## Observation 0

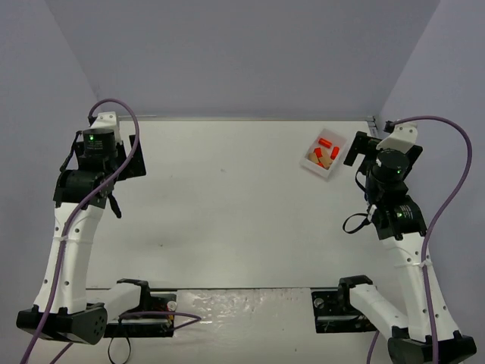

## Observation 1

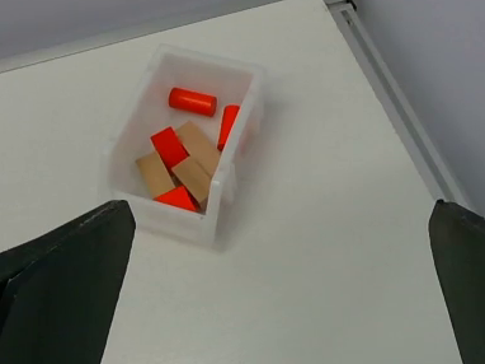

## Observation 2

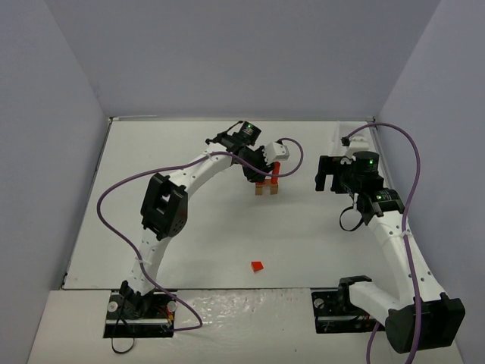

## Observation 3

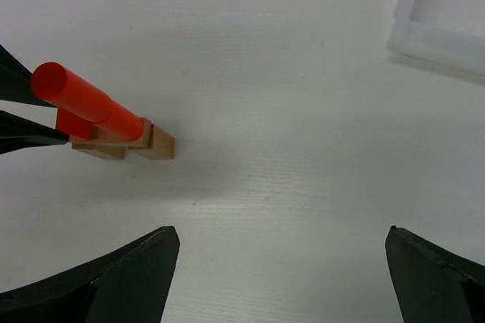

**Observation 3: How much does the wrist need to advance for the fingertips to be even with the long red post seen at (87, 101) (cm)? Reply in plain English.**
The approach-axis offset between the TCP and the long red post seen at (87, 101) is 11.4 cm.

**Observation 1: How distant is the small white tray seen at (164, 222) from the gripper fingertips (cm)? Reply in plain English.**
Straight-line range from the fingertips to the small white tray seen at (164, 222): 36.5 cm.

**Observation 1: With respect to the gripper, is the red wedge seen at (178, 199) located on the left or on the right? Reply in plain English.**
To grasp the red wedge seen at (178, 199), the jaws have to slide left.

